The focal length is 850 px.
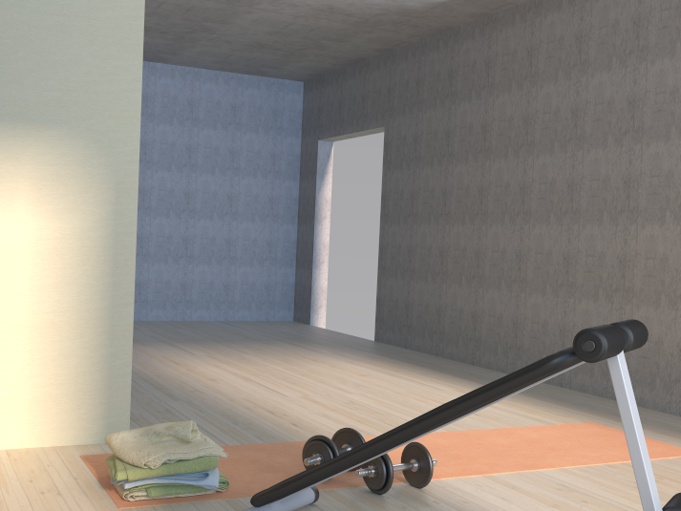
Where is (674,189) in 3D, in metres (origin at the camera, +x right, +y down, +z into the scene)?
(1.97, -0.39, 5.13)

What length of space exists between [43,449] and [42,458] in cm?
16

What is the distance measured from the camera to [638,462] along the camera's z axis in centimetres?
214

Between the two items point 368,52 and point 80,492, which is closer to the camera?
point 80,492

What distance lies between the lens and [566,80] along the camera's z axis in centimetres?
598

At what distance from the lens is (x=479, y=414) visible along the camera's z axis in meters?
4.79

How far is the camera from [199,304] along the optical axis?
931cm

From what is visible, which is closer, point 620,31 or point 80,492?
point 80,492

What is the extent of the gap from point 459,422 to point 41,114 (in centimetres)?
261

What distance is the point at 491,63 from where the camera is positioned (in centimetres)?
673

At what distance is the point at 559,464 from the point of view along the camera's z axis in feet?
12.2

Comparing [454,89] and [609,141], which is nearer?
[609,141]

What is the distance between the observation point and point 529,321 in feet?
20.4

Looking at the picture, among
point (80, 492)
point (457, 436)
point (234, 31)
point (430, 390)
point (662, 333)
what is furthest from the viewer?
point (234, 31)

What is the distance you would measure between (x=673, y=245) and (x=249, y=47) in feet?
15.0

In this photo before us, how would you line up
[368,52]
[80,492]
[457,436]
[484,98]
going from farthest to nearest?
[368,52] → [484,98] → [457,436] → [80,492]

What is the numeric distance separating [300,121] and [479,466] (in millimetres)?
6739

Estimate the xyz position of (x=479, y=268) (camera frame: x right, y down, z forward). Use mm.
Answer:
(1098, 107, 6759)

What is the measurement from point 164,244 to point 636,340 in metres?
7.37

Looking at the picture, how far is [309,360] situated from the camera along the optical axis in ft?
21.6

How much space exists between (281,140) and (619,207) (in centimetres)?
497

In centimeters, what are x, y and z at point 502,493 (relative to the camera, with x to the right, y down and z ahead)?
(62, 91, 324)

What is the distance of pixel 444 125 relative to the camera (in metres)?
7.26
